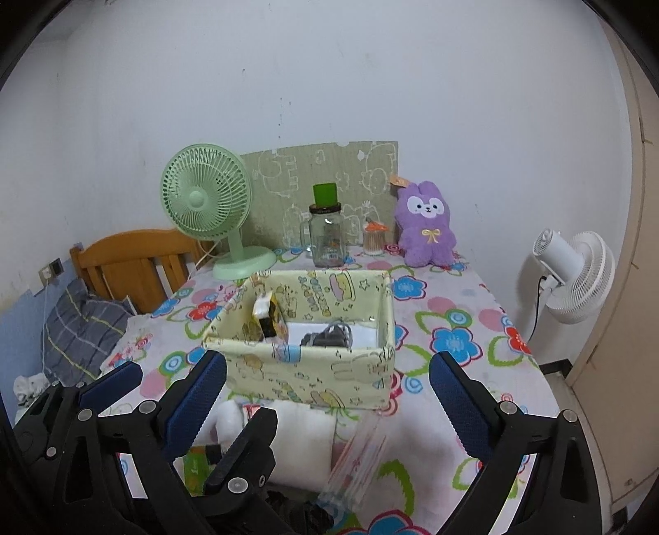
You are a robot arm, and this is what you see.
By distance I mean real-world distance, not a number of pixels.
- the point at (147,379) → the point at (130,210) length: 0.728 meters
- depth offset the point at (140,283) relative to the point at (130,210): 0.124 meters
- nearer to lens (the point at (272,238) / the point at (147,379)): The point at (147,379)
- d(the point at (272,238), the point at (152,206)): 0.459 meters
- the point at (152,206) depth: 0.691 meters
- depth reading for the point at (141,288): 0.834 meters
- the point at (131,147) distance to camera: 0.585 meters
